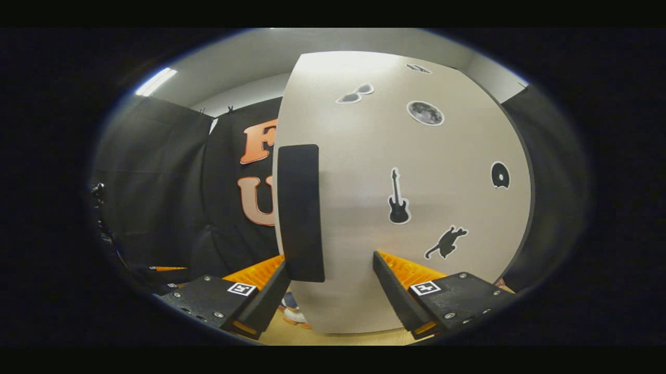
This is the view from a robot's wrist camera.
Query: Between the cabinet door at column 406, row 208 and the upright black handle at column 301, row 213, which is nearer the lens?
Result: the upright black handle
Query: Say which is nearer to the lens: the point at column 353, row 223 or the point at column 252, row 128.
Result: the point at column 353, row 223
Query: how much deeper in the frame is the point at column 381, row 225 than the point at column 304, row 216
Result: 3.0 centimeters
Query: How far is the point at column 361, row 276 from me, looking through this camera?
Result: 15.6 centimeters
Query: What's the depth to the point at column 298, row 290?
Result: 16.0 centimeters
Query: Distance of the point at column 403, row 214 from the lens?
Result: 15.3 centimeters
